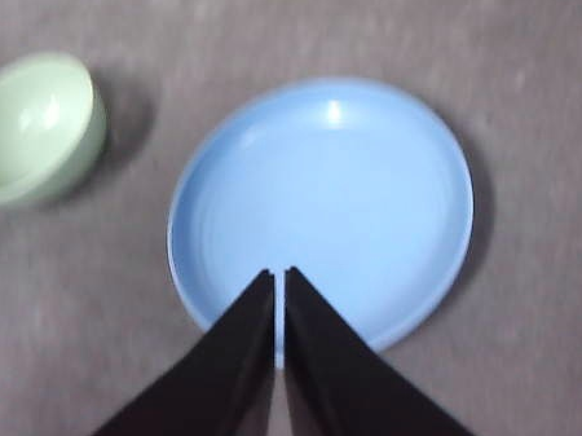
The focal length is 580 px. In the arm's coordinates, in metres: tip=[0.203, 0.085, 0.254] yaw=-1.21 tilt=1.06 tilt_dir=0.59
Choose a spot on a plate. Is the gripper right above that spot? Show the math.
Plate: pixel (336, 179)
Where the gripper would land: below the picture
Gap right in the picture ≈ -0.041 m
Gap up in the picture ≈ 0.172 m
Picture right, in the arm's axes = (cos(yaw), sin(yaw)) = (cos(-1.21), sin(-1.21)) = (0.353, -0.936)
Picture up, in the arm's axes = (-sin(yaw), cos(yaw)) = (0.936, 0.353)
Move = gap right × picture right + gap up × picture up = -0.041 × (0.353, -0.936) + 0.172 × (0.936, 0.353) = (0.147, 0.099) m
Goal = tip + move = (0.203, 0.085) + (0.147, 0.099) = (0.350, 0.184) m
Length of the move = √(0.147² + 0.099²) = 0.177 m
Lined up (within 0.02 m)? 0.177 ≥ 0.02, so no
